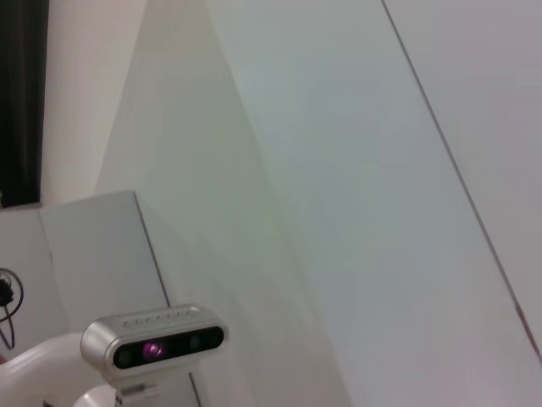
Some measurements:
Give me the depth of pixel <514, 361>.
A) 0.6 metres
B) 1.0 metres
A)
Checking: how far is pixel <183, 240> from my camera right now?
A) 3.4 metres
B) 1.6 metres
B)
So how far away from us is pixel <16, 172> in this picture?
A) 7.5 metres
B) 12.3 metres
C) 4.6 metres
C)
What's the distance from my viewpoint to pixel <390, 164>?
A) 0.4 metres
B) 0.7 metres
B)
